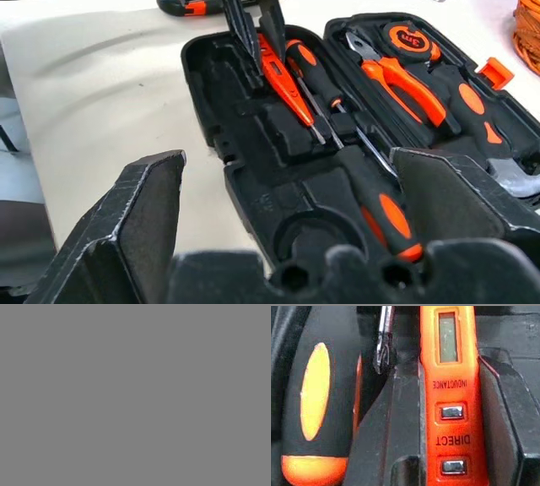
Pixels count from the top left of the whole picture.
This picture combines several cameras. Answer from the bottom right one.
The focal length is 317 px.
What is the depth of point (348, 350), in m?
0.100
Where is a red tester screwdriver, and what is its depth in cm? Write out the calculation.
Position in the image: (449, 350)
Opposite edges: (421, 337), (475, 335)
Size in the image = √((475 - 421)² + (337 - 335)²) = 54 px
Actual size ≈ 1.5 cm
Distance from the camera = focal length · actual size / size in the image = 317 · 1.5 / 54 = 8.8 cm
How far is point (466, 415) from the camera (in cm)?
8.3
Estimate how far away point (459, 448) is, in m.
0.082
